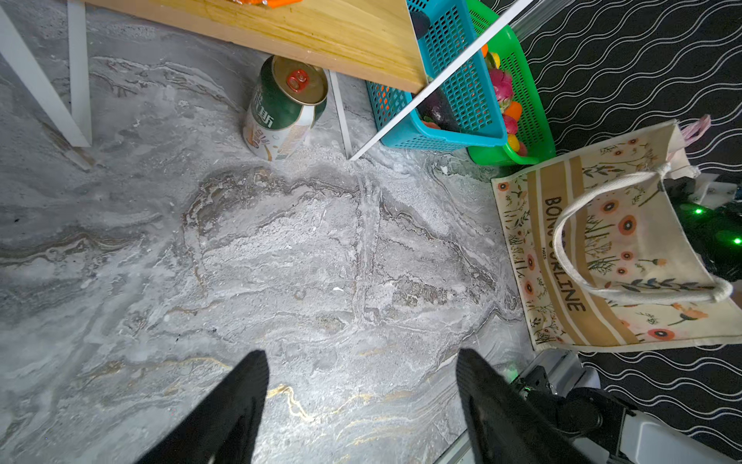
- To line the hand up with the green-and-white can, how far left or right, and how far up or down? Measure in centimetres.
- Jog 6.2 cm to the left and 7.2 cm up.
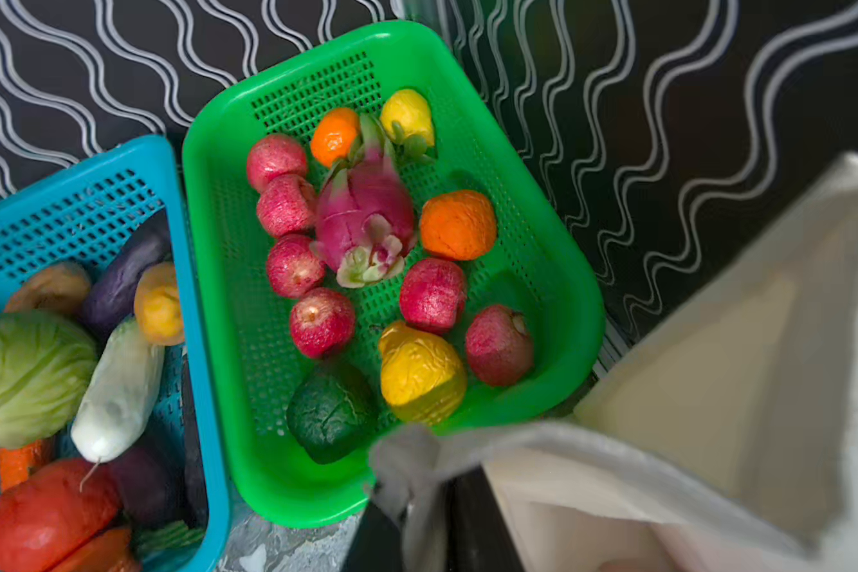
- To line the hand up with the red tomato, how far left or right, and how far up or down? Measure in centimetres.
- Jog 26.6 cm to the left and 21.9 cm down.
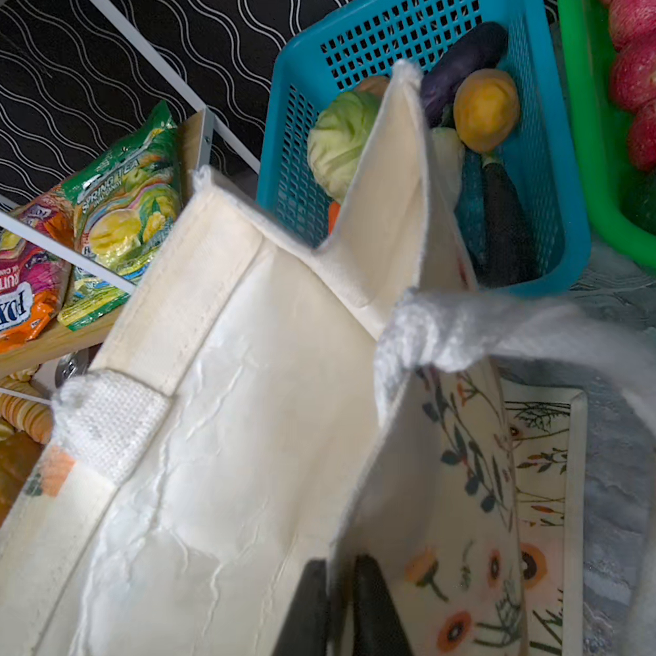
- To line the hand up with the cabbage near [338, 136], how far left or right, and how far up or down? Measure in centimetres.
- Jog 0.4 cm to the right and 5.6 cm up.
